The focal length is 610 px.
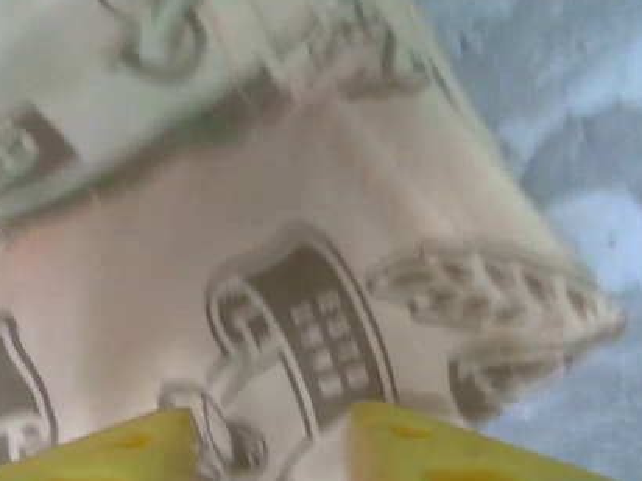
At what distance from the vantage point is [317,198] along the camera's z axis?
0.341 feet

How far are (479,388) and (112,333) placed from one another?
0.214 feet

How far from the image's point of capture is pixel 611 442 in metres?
0.12

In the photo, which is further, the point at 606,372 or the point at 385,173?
the point at 606,372

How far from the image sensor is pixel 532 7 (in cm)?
10.9

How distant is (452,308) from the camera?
101 mm

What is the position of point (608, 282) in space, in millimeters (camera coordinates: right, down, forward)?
(54, 8, 119)

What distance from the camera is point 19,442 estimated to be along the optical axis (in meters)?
0.11

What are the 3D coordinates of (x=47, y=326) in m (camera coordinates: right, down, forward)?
(-0.051, 0.016, 0.111)

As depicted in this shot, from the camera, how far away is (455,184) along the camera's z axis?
99 millimetres

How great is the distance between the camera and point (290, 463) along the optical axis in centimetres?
11.2

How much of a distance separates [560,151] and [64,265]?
9.3 cm

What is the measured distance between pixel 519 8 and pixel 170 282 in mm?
79

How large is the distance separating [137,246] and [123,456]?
1.74 inches

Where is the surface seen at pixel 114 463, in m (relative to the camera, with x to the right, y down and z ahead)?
(-0.025, 0.027, 0.072)

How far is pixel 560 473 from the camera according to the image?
7.2 cm

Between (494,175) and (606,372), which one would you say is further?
(606,372)

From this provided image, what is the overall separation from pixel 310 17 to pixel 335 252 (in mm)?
39

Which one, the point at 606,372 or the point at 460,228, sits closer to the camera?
the point at 460,228

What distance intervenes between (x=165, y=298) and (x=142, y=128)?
0.102 ft

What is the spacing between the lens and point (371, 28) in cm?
9.6
